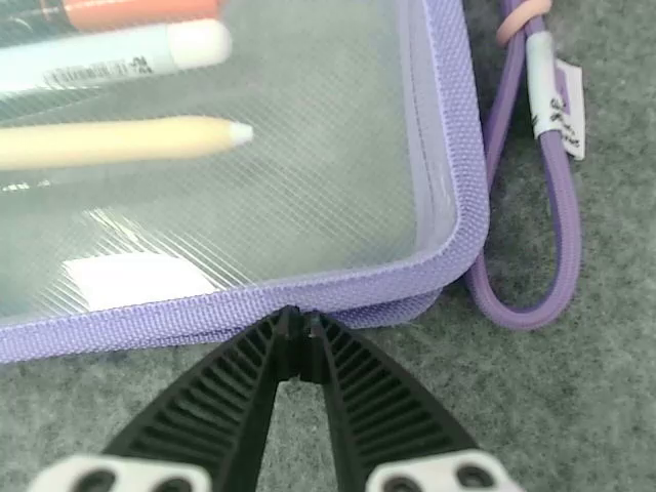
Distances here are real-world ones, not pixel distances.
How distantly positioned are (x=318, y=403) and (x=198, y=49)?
11.9 centimetres

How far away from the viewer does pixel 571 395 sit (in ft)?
0.444

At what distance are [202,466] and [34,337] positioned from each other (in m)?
0.083

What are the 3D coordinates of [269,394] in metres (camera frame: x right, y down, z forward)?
(-0.016, 0.034, 0.107)

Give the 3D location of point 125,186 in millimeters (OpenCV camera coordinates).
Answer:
(-67, -19, 148)

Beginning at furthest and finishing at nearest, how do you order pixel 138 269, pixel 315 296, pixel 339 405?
1. pixel 138 269
2. pixel 315 296
3. pixel 339 405

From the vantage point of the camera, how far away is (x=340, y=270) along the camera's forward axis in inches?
5.21

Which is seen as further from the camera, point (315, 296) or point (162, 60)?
point (162, 60)

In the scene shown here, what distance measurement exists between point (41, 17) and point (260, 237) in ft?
0.346

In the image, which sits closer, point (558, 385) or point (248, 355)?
point (248, 355)

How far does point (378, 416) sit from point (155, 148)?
0.109 metres

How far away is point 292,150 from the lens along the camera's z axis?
148mm

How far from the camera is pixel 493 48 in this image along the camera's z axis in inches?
6.04

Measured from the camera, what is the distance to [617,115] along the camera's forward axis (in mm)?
146

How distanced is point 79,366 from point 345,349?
3.56 inches

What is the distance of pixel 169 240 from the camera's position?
144mm

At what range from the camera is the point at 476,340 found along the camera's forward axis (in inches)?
5.49

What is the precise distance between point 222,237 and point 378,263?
0.049 meters

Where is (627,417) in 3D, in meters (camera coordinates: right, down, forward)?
(0.084, 0.049, 0.133)

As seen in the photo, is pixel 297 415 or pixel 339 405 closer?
pixel 339 405

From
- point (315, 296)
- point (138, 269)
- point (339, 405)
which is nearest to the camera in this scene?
point (339, 405)

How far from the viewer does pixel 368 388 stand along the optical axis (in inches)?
3.87

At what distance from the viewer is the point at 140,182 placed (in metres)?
0.148
